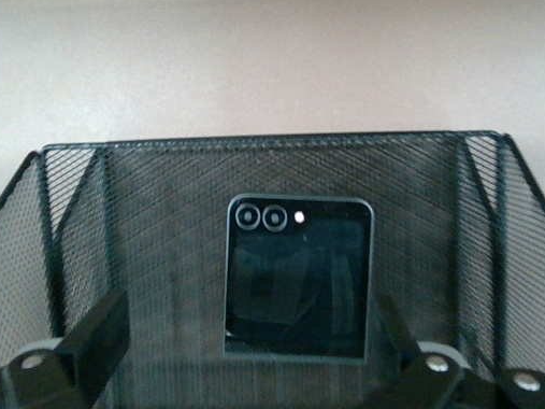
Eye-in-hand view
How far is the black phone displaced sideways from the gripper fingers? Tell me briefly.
20 mm to the right to line up with the black phone.

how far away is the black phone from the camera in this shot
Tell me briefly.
The depth is 204 mm.

